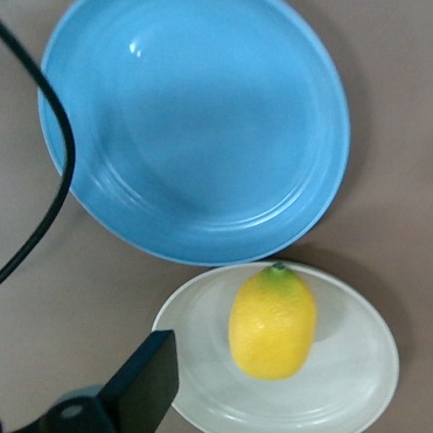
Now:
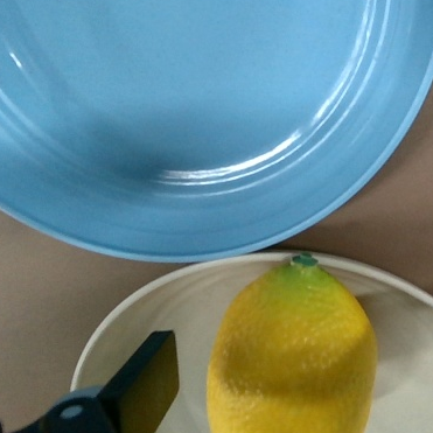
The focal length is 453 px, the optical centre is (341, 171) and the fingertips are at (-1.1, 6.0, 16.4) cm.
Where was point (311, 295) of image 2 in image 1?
[281, 284]
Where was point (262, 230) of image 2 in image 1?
[258, 249]
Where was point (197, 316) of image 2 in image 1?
[221, 294]
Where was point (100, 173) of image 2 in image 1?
[170, 218]
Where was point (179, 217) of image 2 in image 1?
[211, 241]
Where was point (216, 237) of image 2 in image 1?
[232, 252]
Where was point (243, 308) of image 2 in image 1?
[248, 290]
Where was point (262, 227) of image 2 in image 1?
[258, 247]
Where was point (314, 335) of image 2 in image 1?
[284, 305]
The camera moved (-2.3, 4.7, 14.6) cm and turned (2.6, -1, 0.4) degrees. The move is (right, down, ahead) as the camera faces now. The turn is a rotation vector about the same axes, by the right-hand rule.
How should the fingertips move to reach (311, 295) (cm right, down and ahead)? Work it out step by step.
Same point in image 1: (281, 284)
Lens distortion: small, but the shift is too small to rely on once the turn is undone
Depth ≈ 15.5 cm
Right of the camera = (x - centre x) * depth / focal length = (311 - 341) * 15.5 / 453 = -1.0 cm
Down from the camera = (y - centre y) * depth / focal length = (295 - 171) * 15.5 / 453 = 4.2 cm
From the fingertips = (right, down, depth) - fingertips = (-1.0, 4.2, 15.5) - (-1.1, 6.0, 16.4) = (0.1, -1.8, -0.9) cm
Would closing now pinch that exact spot? maybe
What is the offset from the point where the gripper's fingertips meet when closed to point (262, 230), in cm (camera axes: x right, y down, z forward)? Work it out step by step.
Same point in image 1: (258, 249)
Lens distortion: small
With the camera's turn undone = (258, 249) rotated by (-2.6, 1, -0.4) degrees = (266, 271)
Disparity in y = 271 - 230 = 41 px
Pixels from centre = 271 - 171 = 100 px
Depth = (focal length * move down - pixels from centre * move ahead) / disparity = (453 * 4.7 - 100 * 14.6) / 41 = (2129.1 - 1460) / 41 = 669.1 / 41 = 16.3 cm
Right of the camera = (x - centre x) * depth / focal length = (262 - 341) * 16.3 / 453 = -2.8 cm
Down from the camera = (y - centre y) * depth / focal length = (230 - 171) * 16.3 / 453 = 2.1 cm
From the fingertips = (right, down, depth) - fingertips = (-2.8, 2.1, 16.3) - (-1.1, 6.0, 16.4) = (-1.7, -3.9, -0.1) cm
Would closing now pinch that exact spot? no
